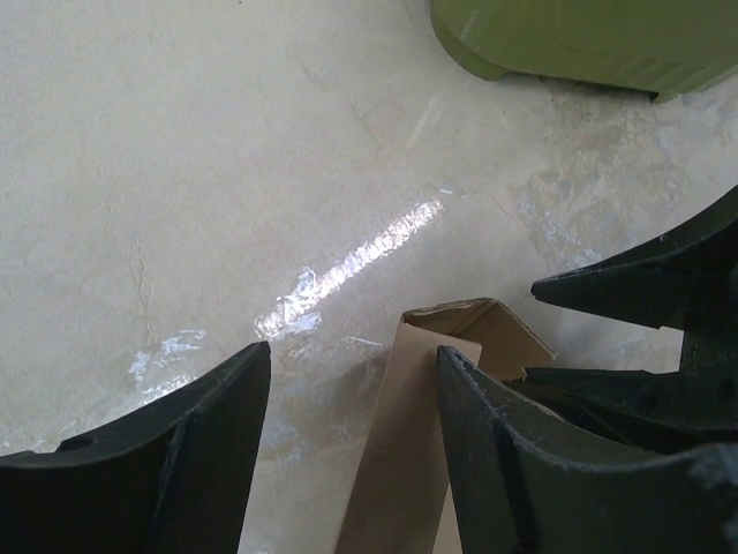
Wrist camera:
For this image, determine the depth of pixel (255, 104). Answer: 29.0 centimetres.
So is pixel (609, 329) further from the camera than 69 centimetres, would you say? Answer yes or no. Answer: No.
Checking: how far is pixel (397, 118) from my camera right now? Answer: 30.6 centimetres.
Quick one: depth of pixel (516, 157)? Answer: 31.7 centimetres.
